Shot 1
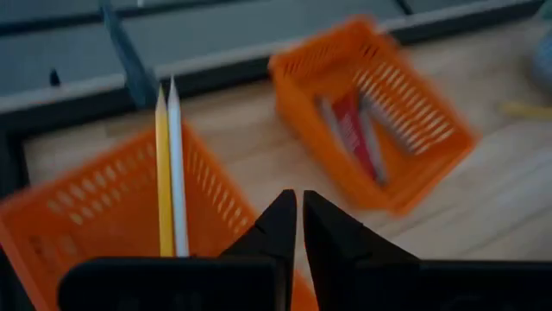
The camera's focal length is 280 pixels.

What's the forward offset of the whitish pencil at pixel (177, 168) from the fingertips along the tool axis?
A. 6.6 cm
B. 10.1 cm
A. 6.6 cm
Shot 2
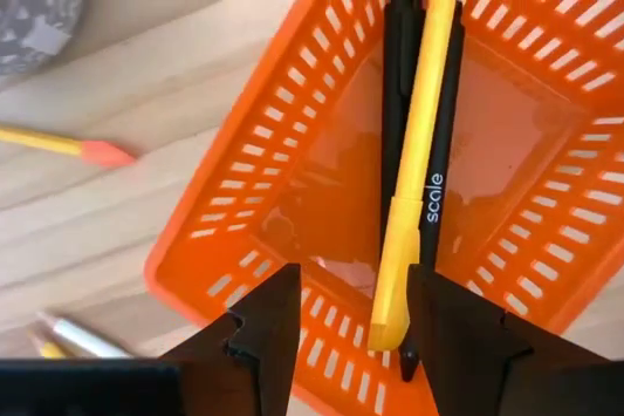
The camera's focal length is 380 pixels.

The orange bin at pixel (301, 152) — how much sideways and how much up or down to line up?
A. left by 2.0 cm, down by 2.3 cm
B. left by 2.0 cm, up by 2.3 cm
B. left by 2.0 cm, up by 2.3 cm
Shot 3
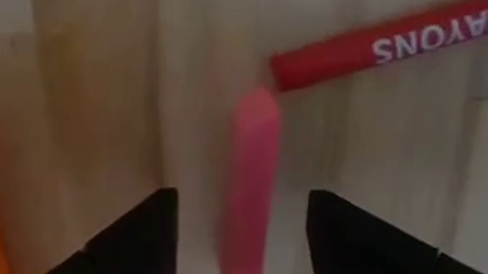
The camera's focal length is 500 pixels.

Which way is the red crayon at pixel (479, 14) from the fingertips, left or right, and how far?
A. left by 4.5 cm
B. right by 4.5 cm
B. right by 4.5 cm
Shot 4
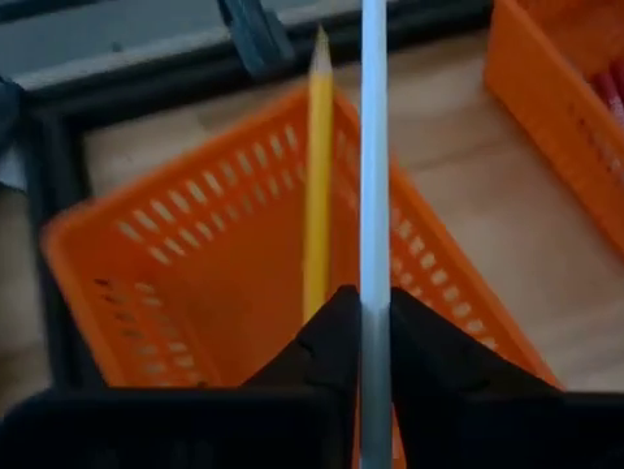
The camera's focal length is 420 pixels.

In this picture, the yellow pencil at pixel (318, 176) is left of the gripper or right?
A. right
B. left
B. left
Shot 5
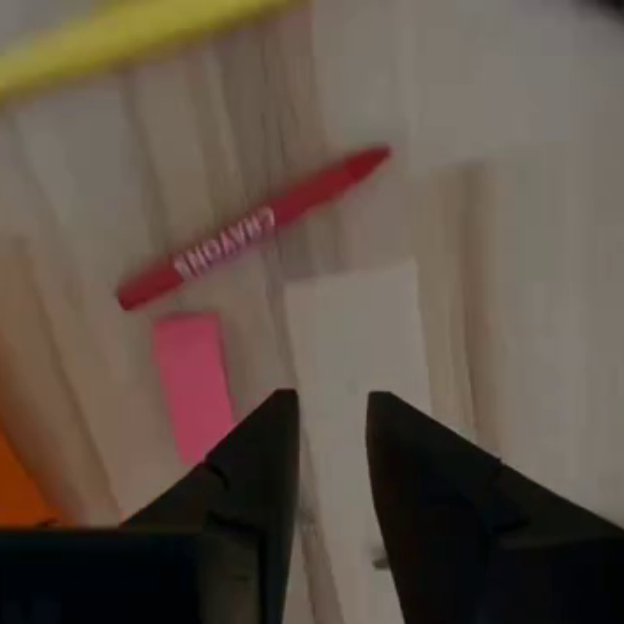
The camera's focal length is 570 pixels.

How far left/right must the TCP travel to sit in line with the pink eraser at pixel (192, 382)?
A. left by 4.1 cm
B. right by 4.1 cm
A. left by 4.1 cm
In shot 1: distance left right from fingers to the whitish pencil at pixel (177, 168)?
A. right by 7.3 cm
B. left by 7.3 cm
B. left by 7.3 cm
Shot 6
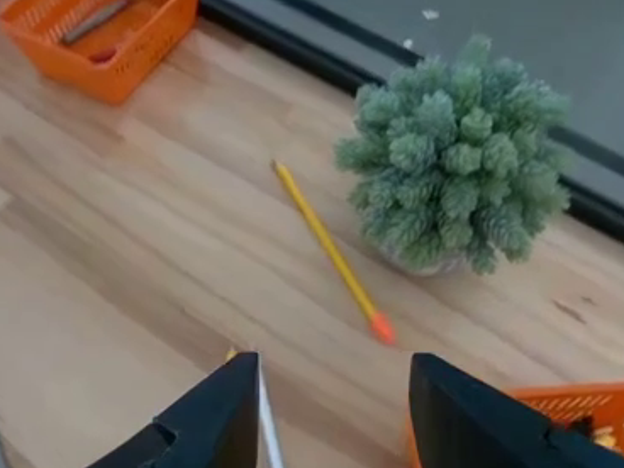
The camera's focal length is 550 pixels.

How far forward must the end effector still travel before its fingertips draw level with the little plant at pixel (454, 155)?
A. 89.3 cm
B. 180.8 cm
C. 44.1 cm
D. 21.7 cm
D. 21.7 cm
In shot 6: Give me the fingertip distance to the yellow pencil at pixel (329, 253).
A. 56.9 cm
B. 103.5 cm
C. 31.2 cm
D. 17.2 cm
C. 31.2 cm
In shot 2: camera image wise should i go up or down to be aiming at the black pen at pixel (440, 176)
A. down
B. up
B. up
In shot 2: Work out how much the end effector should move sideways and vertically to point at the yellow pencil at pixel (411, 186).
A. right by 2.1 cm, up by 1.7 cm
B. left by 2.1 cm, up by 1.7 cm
A. right by 2.1 cm, up by 1.7 cm
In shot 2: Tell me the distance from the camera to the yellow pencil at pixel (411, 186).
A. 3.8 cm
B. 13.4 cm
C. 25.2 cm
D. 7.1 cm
B. 13.4 cm
